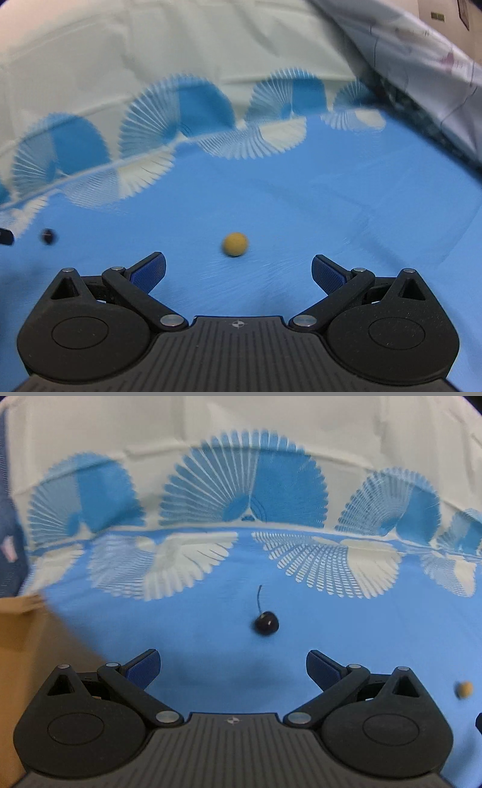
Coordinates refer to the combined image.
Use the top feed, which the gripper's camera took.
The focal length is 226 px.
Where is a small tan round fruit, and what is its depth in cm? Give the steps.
Position in the image: (236, 244)
Endpoints: (221, 245), (248, 245)
Apparent span = 248 - 221 = 27 px
Actual span ≈ 3.0 cm
Depth = focal length × actual span / apparent span = 226 × 3.0 / 27 = 25.1 cm
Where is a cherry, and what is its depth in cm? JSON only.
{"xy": [48, 237], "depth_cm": 26.5}
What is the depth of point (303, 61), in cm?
49.6
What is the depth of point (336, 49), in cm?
50.9
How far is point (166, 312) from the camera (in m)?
0.06
